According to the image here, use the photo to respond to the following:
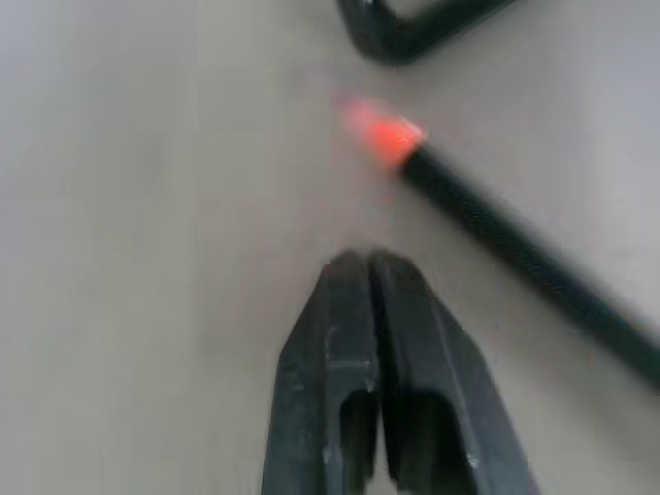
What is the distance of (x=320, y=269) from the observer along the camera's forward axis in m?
0.096

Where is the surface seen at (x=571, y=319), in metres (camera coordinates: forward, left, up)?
(0.090, -0.054, -0.016)

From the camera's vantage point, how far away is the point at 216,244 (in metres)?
0.101

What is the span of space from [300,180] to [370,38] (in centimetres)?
4.1

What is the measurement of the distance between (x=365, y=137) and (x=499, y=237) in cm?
4.0

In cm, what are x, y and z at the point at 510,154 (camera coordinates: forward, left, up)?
(9.8, -4.4, 2.3)

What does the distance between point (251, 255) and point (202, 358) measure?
26 mm

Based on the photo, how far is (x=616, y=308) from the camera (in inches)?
3.50

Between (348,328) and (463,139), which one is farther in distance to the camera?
(463,139)

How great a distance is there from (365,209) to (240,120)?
41mm

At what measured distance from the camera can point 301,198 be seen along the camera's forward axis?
0.101 metres

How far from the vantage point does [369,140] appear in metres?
0.101

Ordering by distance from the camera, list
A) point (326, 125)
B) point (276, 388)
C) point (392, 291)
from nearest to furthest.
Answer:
point (276, 388)
point (392, 291)
point (326, 125)

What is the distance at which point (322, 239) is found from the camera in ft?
0.322

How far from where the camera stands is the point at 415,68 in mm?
103

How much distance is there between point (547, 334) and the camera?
9.0 cm

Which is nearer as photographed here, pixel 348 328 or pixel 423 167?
pixel 348 328

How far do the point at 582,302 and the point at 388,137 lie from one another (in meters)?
0.058

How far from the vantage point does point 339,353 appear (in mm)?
60

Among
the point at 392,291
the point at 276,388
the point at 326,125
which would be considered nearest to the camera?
the point at 276,388

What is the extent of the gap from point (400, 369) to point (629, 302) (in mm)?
63

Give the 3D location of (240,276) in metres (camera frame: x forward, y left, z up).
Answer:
(0.098, 0.021, -0.007)

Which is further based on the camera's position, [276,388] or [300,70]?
[300,70]
